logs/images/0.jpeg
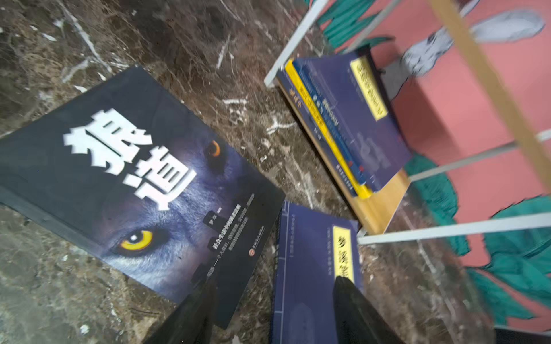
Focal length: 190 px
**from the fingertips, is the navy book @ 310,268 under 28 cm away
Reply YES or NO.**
YES.

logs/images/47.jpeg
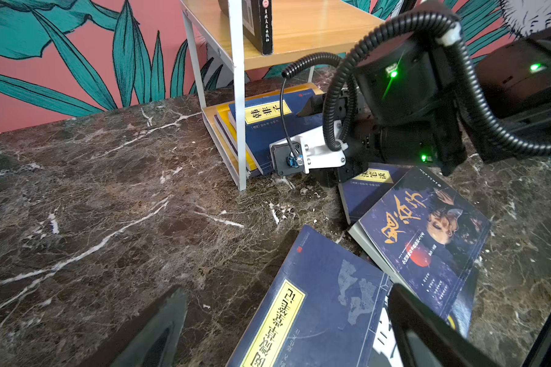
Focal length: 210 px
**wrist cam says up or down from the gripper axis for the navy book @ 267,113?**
Shift up.

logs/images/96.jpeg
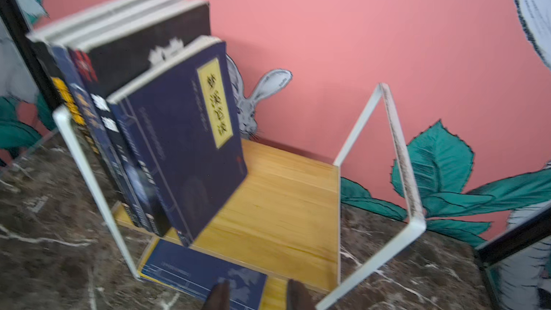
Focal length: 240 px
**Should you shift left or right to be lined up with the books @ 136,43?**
I'm going with left.

